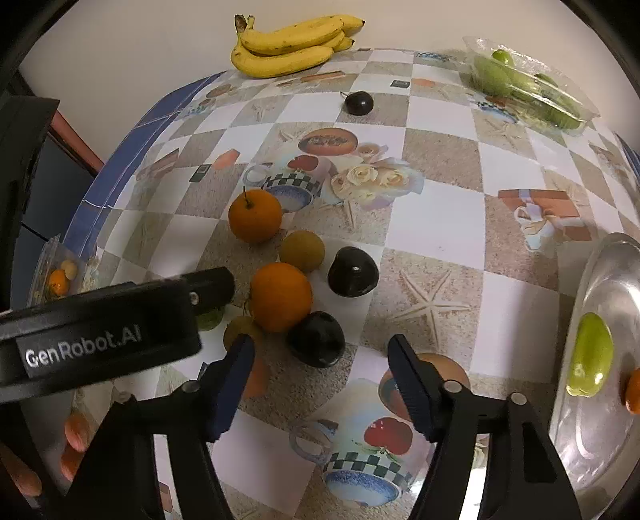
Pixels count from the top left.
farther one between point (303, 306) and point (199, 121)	point (199, 121)
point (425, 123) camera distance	17.6 centimetres
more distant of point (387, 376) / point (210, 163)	point (210, 163)
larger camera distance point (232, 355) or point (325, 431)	point (325, 431)
